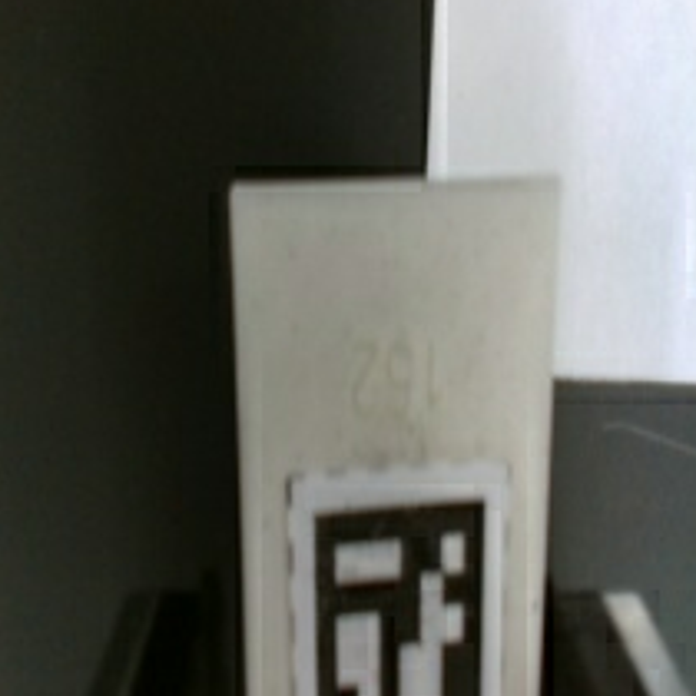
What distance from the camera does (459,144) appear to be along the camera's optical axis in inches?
3.59

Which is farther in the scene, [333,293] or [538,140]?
[538,140]

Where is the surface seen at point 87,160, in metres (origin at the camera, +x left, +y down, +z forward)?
(0.044, -0.018, 0.089)

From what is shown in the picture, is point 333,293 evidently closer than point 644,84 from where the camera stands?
Yes

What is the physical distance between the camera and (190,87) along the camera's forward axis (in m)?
0.088

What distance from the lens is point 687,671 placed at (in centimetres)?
10.9

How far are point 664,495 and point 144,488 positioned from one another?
0.328 ft

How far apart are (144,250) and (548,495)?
0.260 feet

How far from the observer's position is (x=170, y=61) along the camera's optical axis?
3.45 inches

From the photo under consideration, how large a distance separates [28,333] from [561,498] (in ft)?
0.327

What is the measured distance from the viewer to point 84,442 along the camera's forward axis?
95 millimetres

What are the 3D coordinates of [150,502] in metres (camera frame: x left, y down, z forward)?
(0.037, 0.016, 0.097)

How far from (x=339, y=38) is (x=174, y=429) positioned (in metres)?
0.049

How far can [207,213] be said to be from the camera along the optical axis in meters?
0.091

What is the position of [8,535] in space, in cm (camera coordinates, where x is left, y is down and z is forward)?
(6.2, 1.9, 9.6)

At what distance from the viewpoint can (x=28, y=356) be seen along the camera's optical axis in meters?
0.093

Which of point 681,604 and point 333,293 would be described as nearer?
point 333,293

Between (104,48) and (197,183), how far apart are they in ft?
0.062

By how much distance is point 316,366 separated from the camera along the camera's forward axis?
0.062 m

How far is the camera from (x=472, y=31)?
0.292 feet
